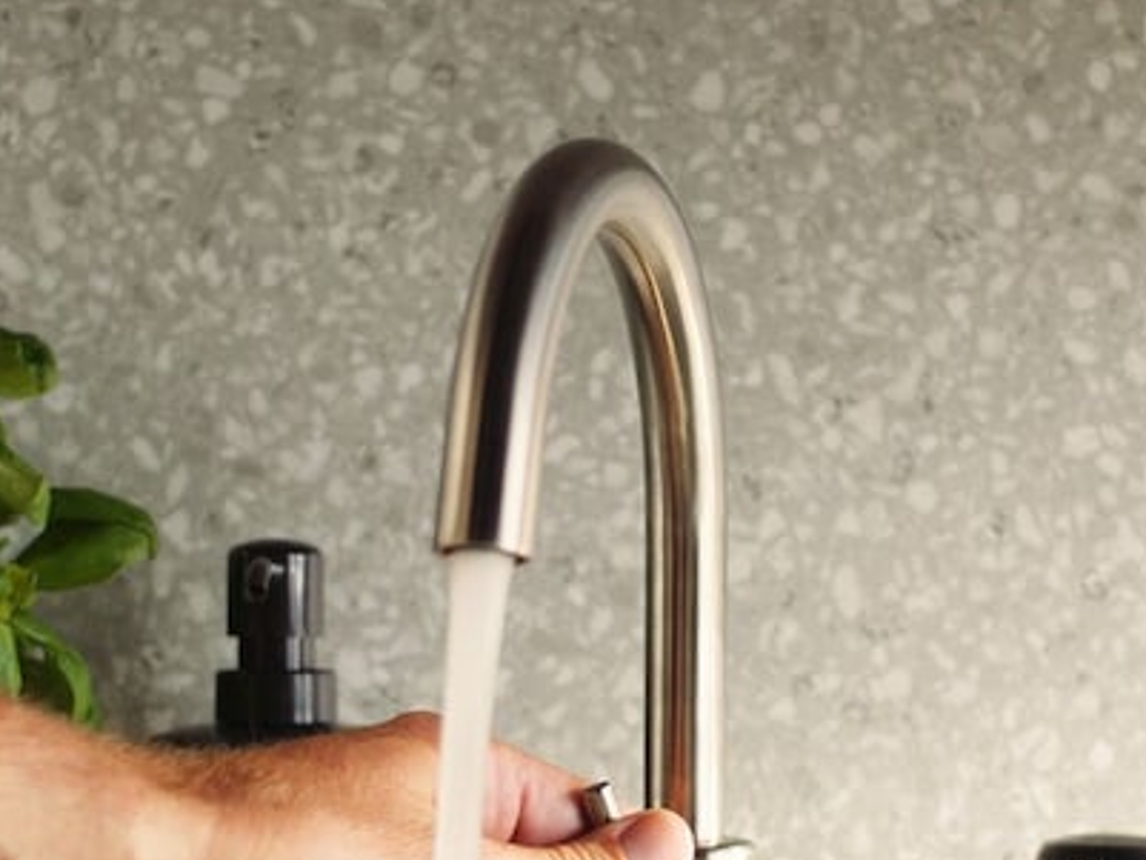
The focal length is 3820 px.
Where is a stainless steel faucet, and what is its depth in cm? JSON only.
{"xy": [687, 567], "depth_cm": 110.0}
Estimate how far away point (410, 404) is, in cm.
125.4
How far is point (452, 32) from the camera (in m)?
1.255
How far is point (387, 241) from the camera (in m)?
1.254
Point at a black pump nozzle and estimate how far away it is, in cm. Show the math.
Position in the image: (275, 644)
Edge pixels: (272, 738), (278, 544)
Size in pixels = √((278 − 272)² + (738 − 544)²) = 194 px
Real size ≈ 6.0 cm
Depth = focal length × real size / size in pixels = 3820 × 6.0 / 194 = 118.1 cm
